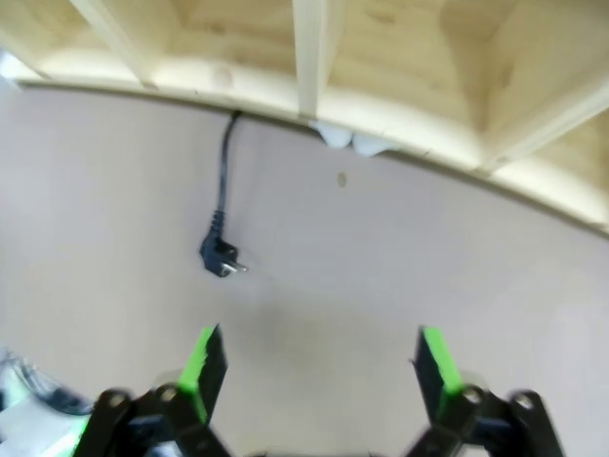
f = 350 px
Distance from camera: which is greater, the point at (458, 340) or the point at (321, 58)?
The point at (458, 340)
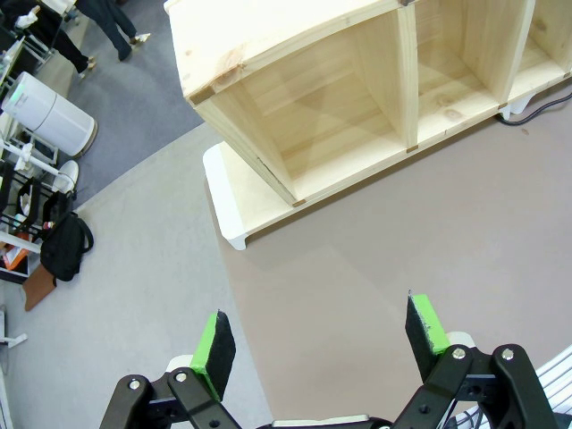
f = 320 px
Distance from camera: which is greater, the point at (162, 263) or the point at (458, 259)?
The point at (162, 263)
